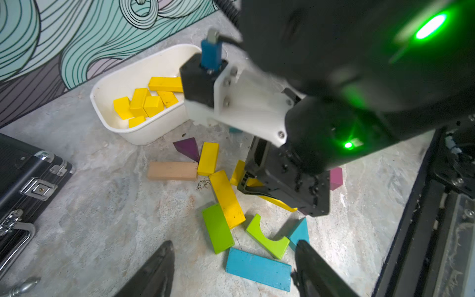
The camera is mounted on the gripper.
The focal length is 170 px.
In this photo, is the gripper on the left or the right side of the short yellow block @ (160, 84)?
Right
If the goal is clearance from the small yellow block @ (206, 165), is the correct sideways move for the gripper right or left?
Right
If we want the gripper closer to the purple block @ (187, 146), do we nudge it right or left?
Left
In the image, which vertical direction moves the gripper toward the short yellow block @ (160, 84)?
Up
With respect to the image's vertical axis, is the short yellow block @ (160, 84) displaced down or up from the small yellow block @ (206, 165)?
Up
